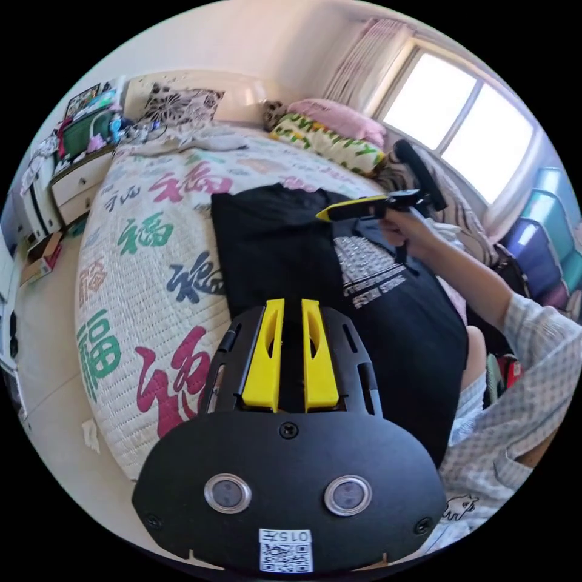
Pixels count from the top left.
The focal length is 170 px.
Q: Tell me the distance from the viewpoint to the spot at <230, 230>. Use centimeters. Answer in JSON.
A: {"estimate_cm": 27.6}
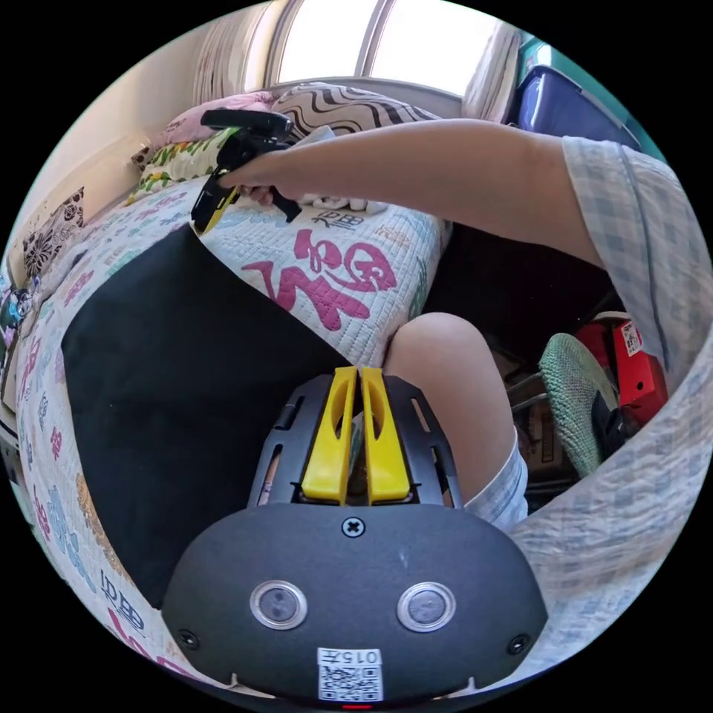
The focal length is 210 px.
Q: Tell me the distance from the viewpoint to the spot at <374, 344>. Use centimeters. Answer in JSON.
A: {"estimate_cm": 26.8}
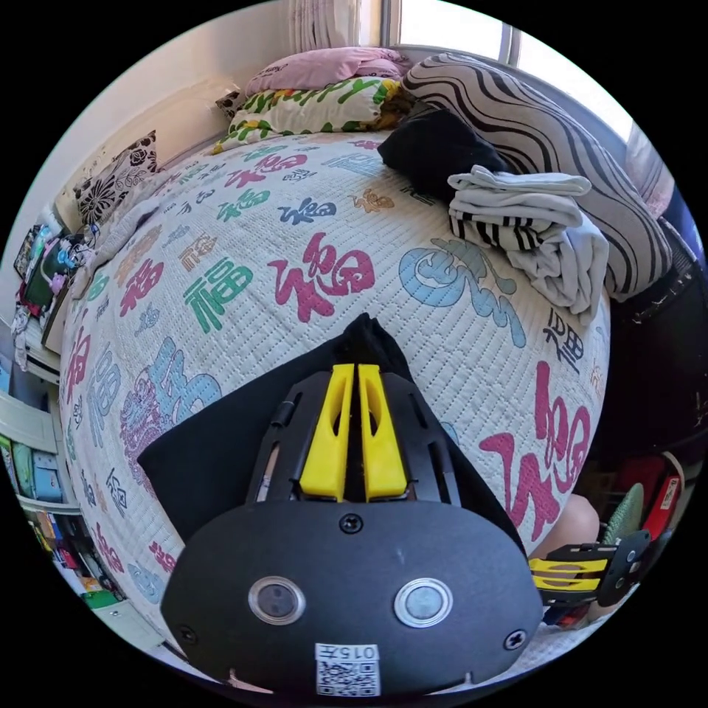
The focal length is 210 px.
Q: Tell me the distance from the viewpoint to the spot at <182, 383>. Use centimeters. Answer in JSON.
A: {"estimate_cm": 19.5}
